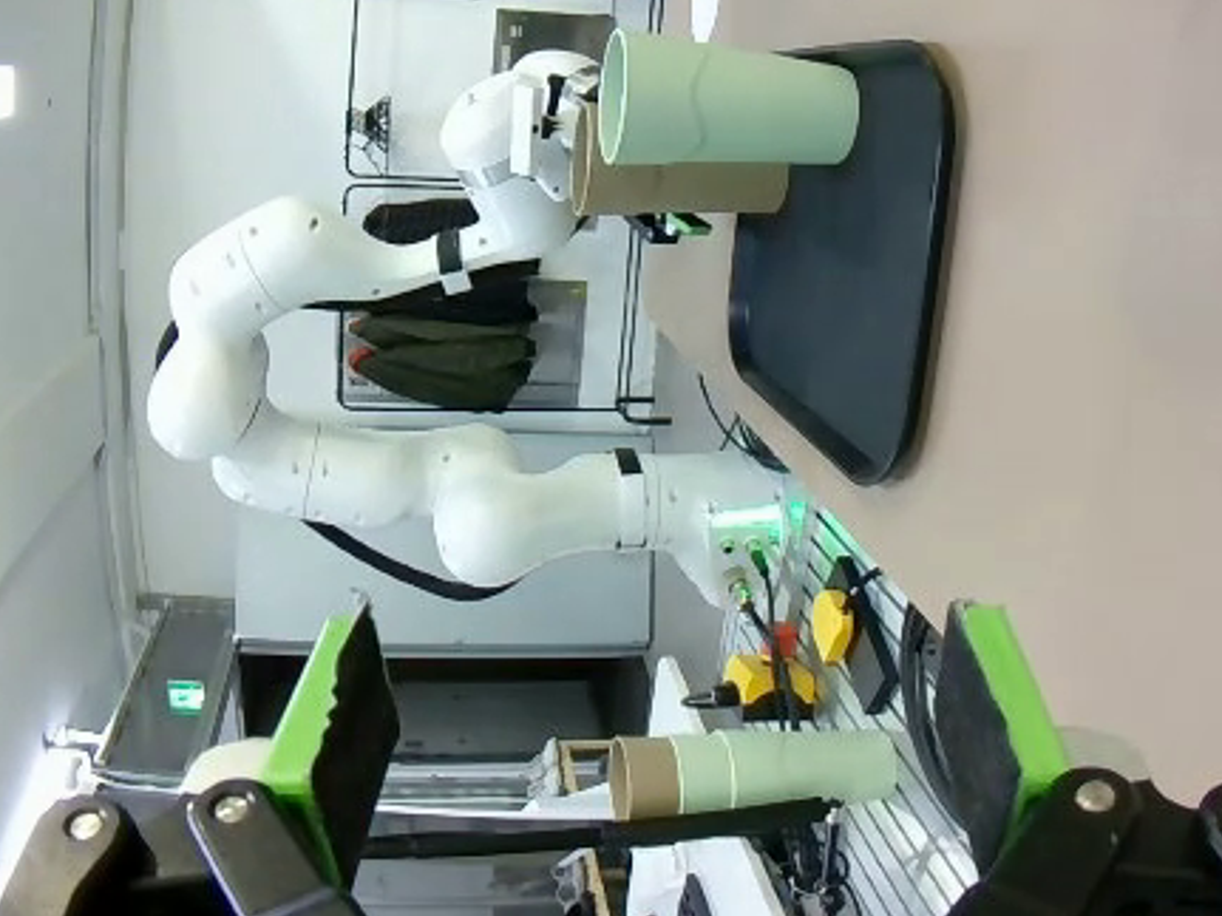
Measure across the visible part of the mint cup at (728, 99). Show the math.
Real span ≈ 7.1 cm
Endpoints: (720, 160), (736, 48)
Apparent span = √((736 - 720)² + (160 - 48)²) = 113 px
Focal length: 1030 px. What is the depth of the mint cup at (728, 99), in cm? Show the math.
Distance from the camera = focal length × real span / apparent span = 1030 × 7.1 / 113 = 64.7 cm
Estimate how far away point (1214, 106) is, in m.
0.33
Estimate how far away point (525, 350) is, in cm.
445.6
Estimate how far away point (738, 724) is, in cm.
106.5
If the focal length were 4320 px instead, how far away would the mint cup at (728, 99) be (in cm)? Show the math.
Distance from the camera = focal length × real span / apparent span = 4320 × 7.1 / 113 = 271.4 cm
